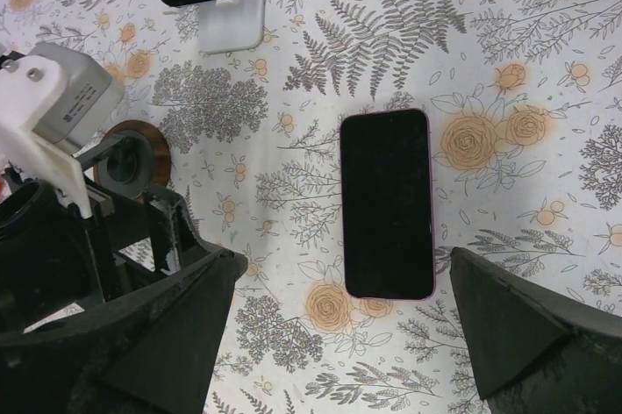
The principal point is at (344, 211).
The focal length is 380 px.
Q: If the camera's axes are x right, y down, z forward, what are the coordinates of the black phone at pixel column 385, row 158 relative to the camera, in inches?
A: 1.3, -1.6, 11.6
